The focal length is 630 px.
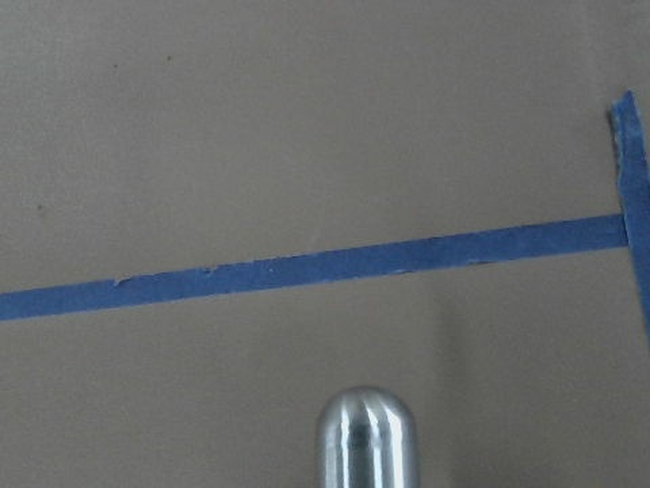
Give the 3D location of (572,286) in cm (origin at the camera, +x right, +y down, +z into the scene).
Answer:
(7.3, 1.3, 18.6)

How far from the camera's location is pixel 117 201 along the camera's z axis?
0.724ft

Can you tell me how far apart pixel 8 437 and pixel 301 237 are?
0.122 metres

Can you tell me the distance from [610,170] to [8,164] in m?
0.207

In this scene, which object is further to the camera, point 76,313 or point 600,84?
point 76,313

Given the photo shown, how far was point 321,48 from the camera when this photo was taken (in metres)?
0.212

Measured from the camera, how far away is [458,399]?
0.618 feet

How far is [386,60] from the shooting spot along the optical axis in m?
0.207

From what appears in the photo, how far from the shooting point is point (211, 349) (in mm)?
206

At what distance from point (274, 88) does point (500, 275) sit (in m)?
0.097

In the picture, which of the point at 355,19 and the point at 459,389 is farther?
the point at 355,19

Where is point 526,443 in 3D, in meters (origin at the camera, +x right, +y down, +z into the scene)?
(0.058, 0.057, 0.183)

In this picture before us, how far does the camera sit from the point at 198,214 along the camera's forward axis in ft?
0.701

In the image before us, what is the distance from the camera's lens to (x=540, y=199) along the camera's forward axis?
191 millimetres

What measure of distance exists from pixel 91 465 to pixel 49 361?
0.125ft

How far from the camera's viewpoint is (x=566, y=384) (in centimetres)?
18.3

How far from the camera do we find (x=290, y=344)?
201 millimetres

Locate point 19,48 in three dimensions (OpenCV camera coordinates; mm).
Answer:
(-117, -75, 238)

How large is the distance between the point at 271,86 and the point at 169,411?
113 mm

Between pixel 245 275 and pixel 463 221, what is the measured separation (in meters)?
0.072

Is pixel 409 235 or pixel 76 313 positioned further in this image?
pixel 76 313
